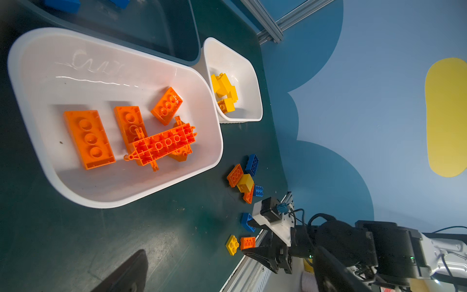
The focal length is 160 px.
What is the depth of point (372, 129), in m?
0.64
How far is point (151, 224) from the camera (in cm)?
25.7
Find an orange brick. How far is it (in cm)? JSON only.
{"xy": [85, 126], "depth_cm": 19.5}
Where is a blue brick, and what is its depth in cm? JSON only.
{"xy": [253, 161], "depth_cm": 52.1}
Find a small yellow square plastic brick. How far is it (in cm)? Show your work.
Pixel: (245, 184)
Opposite edges: (241, 191), (251, 176)
Apparent span = √((251 - 241)² + (191 - 176)²) = 18 px
Real span ≈ 5.0 cm
Distance = focal length · real span / apparent span = 160 · 5.0 / 18 = 44.4 cm
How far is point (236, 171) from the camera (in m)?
0.45
